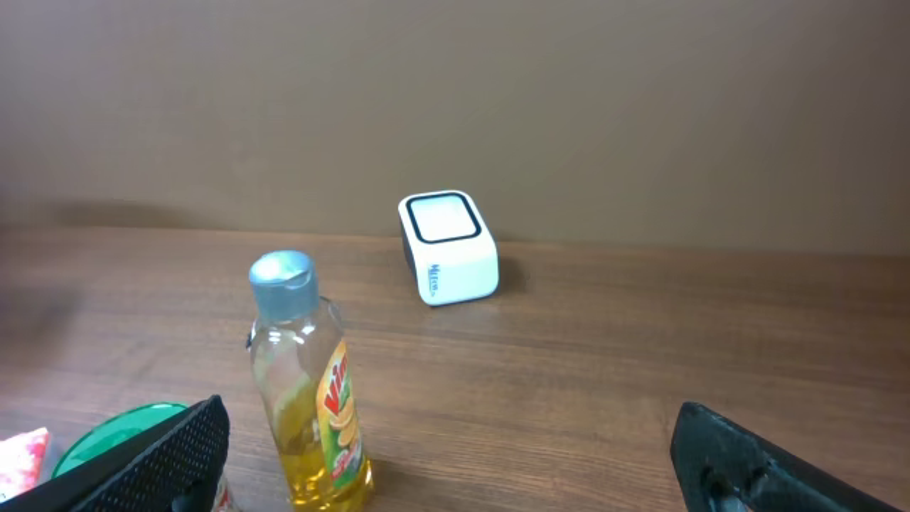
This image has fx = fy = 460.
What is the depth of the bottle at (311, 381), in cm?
22.5
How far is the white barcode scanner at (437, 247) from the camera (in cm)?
49.1
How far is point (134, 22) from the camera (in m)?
0.605
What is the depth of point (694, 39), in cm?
48.2
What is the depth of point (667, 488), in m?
0.286
